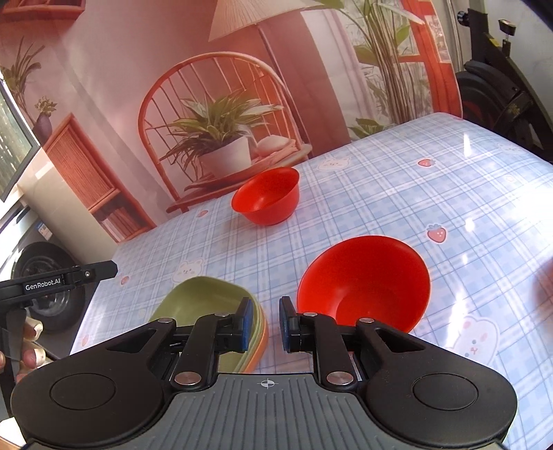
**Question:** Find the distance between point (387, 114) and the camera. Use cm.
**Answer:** 59.1 centimeters.

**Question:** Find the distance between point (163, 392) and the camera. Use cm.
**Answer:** 5.1 centimeters.

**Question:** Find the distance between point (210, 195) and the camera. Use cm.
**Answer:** 73.7 centimeters.

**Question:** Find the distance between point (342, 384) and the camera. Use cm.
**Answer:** 5.3 centimeters.

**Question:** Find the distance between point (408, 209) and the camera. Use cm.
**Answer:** 29.9 centimeters.

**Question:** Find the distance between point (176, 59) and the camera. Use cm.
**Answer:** 47.6 centimeters.

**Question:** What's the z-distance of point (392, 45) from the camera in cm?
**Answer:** 45.3 centimeters.

